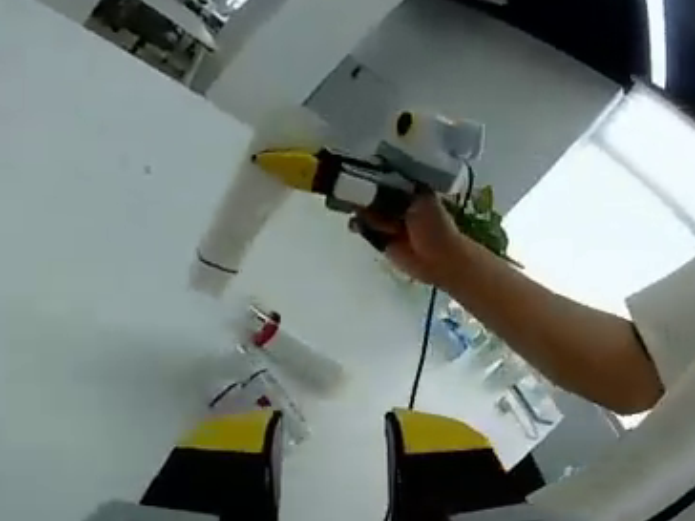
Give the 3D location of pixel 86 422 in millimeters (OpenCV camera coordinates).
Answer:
(-187, 124, 234)

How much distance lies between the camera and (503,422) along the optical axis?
93.5 cm

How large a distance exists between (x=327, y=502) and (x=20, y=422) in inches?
11.39

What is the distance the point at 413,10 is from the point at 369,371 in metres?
3.861

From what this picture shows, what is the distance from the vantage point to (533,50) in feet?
8.684

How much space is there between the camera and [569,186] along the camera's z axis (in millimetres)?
2364

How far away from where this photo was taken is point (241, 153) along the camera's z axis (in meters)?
0.960

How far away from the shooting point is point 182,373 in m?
0.348

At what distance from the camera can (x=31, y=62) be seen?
46.1 centimetres

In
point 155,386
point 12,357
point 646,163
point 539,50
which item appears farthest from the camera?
point 539,50

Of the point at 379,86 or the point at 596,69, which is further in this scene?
the point at 379,86

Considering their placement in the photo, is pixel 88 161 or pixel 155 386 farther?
pixel 88 161

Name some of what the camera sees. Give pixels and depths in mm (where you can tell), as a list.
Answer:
- tube (237, 226): 326 mm
- red band (266, 333)

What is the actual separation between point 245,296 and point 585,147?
2653 mm

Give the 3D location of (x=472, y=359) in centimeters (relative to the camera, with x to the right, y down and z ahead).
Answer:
(37.8, 30.4, 116.0)

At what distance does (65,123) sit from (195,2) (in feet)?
14.742

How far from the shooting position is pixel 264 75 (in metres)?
2.625

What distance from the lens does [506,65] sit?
276.0 centimetres
